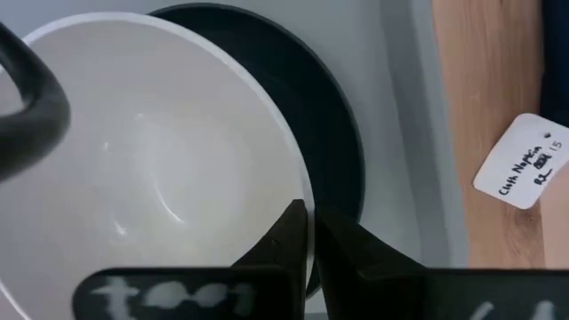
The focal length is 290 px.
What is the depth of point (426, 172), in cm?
16.6
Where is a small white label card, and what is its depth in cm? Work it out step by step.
Position in the image: (528, 156)
Opposite edges: (499, 140), (550, 179)
Size in pixels = √((550 - 499)² + (179 - 140)²) = 64 px
True size ≈ 3.5 cm
Distance = focal length × true size / size in pixels = 290 × 3.5 / 64 = 15.9 cm
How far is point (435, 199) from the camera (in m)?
0.165
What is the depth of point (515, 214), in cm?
16.8
